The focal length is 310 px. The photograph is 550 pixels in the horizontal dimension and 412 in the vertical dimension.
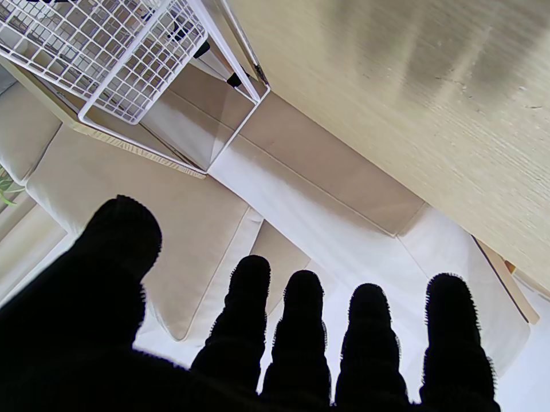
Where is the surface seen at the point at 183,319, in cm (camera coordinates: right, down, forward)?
(-14.1, 17.6, 47.8)

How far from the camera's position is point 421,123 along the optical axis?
0.747 feet

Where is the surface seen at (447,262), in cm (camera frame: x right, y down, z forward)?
(24.7, 8.1, 45.3)

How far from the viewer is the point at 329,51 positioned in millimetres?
231

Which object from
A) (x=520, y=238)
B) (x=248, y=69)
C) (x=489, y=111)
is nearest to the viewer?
(x=489, y=111)

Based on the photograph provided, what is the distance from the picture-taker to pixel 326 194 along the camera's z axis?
17.72 inches

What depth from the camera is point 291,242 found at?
495 mm

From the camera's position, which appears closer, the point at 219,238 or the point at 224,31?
the point at 224,31

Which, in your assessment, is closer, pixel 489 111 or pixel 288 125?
pixel 489 111

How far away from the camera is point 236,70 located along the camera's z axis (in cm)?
40.4

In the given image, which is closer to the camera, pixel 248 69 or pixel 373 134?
pixel 373 134

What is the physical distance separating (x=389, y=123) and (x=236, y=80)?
0.304 m

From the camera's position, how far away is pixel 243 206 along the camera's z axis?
1.650 feet

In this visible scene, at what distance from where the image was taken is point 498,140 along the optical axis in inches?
7.20

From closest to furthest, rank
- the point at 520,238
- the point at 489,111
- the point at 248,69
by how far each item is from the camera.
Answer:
the point at 489,111
the point at 520,238
the point at 248,69

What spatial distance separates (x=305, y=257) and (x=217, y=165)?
202mm

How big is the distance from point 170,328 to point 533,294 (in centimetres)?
51.8

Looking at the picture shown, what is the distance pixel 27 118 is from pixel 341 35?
59.4 centimetres

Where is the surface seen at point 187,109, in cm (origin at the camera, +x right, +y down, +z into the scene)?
(-14.7, -16.2, 52.2)

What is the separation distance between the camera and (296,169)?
46.5 centimetres

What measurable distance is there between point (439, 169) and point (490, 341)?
0.329m

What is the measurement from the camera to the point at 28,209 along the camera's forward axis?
49.8cm

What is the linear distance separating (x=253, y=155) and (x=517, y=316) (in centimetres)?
44.1
